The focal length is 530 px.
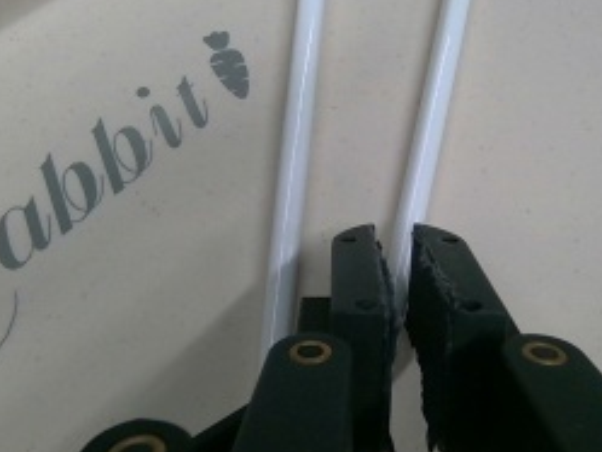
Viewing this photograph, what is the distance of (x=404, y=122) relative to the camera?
5.28 inches

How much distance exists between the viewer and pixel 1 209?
121 mm

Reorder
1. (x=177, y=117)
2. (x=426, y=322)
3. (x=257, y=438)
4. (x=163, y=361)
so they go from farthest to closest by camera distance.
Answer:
(x=177, y=117) > (x=163, y=361) > (x=426, y=322) > (x=257, y=438)

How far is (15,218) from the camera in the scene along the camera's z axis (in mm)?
121

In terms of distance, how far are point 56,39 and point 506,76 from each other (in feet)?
0.385

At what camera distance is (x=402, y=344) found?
0.306 feet

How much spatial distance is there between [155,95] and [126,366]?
0.213 feet

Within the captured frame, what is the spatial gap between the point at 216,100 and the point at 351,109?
0.111ft

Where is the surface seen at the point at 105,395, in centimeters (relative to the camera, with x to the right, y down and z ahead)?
(-3.9, 3.4, 10.8)

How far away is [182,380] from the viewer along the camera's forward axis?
0.360 feet

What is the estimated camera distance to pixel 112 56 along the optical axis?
0.136m

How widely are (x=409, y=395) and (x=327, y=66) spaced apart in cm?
8.7

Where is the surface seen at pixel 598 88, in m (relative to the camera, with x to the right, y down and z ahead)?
(0.084, -0.039, 0.141)

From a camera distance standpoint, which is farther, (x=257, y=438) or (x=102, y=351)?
(x=102, y=351)

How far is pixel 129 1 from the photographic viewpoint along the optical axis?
143 mm

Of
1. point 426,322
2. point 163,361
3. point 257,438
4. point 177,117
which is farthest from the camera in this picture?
point 177,117

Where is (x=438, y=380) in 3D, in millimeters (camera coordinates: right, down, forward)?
(20, 22, 74)

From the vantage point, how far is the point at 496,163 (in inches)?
5.17

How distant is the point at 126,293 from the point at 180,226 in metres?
0.019

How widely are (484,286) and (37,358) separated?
8.9 cm

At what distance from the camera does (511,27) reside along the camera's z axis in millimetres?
147

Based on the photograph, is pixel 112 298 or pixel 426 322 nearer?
pixel 426 322

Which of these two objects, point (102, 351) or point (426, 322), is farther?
point (102, 351)
